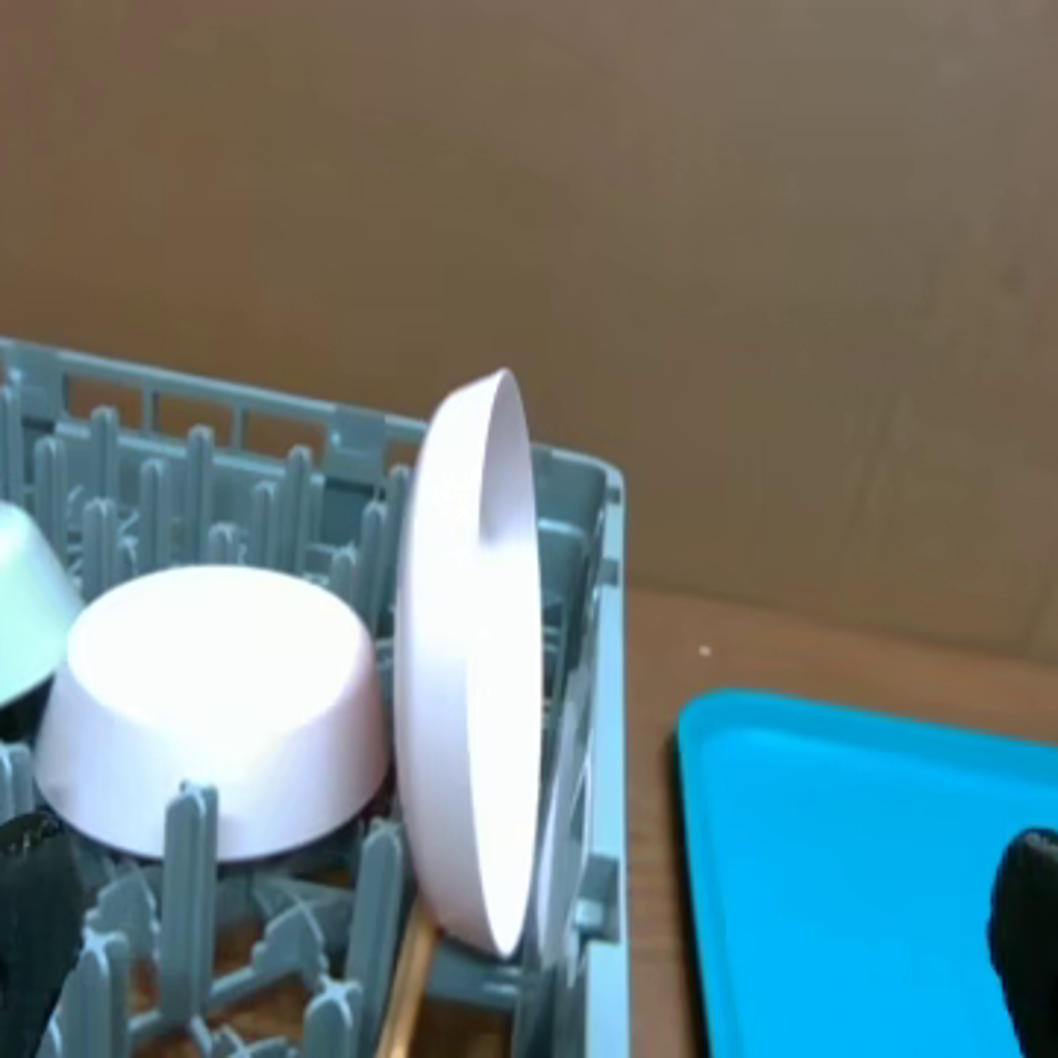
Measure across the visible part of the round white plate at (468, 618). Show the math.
Physical size ≈ 15.6 cm
Edge pixels: (468, 386), (468, 941)
Size in pixels = 941 − 386 = 555 px
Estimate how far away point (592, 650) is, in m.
0.36
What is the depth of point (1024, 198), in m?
0.54
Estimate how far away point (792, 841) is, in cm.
41.6
